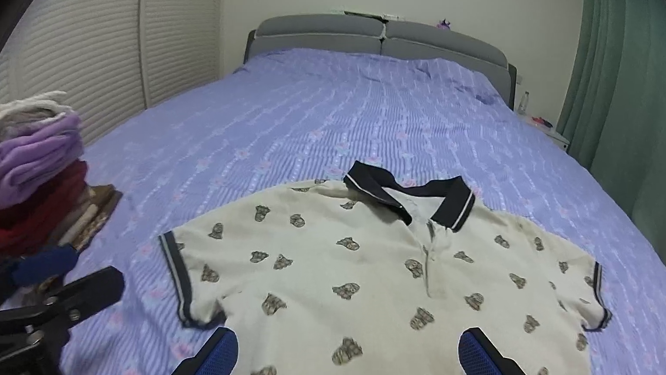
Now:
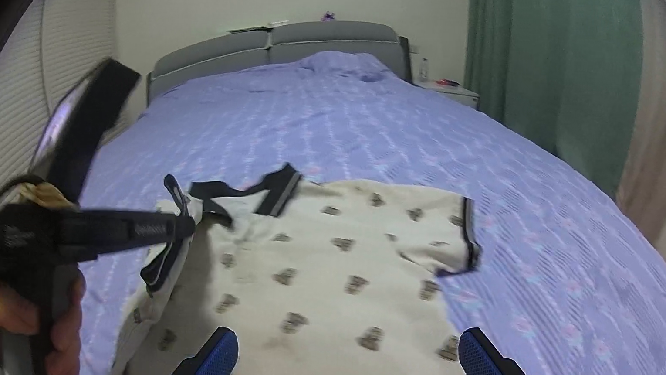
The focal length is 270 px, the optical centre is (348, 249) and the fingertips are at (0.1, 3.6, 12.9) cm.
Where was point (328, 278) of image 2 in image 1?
[510, 312]
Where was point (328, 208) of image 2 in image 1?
[499, 238]
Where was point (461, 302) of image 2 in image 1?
[592, 356]
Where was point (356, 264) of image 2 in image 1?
[529, 304]
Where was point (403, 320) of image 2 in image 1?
[563, 365]
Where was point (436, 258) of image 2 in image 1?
[581, 314]
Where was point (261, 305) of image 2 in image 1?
[455, 325]
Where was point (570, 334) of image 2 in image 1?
out of view
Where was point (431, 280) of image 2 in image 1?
[583, 334]
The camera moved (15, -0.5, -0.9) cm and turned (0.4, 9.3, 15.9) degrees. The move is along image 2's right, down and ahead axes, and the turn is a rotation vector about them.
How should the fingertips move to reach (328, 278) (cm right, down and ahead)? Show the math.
In image 1: (510, 312)
Lens distortion: too large to triangulate
Depth by eye ≈ 25.4 cm
Right of the camera = (x - centre x) × depth / focal length = (328 - 348) × 25.4 / 270 = -1.9 cm
Down from the camera = (y - centre y) × depth / focal length = (278 - 249) × 25.4 / 270 = 2.7 cm
Offset = (right, down, depth) - fingertips = (-1.9, 2.7, 25.4) - (0.1, 3.6, 12.9) = (-2.0, -0.9, 12.5) cm
Between the fingers? no
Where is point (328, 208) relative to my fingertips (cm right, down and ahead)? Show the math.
In image 1: (499, 238)
Lens distortion: too large to triangulate
Depth by eye ≈ 33.0 cm
Right of the camera = (x - centre x) × depth / focal length = (328 - 348) × 33.0 / 270 = -2.4 cm
Down from the camera = (y - centre y) × depth / focal length = (208 - 249) × 33.0 / 270 = -5.0 cm
Offset = (right, down, depth) - fingertips = (-2.4, -5.0, 33.0) - (0.1, 3.6, 12.9) = (-2.5, -8.6, 20.1) cm
Between the fingers? no
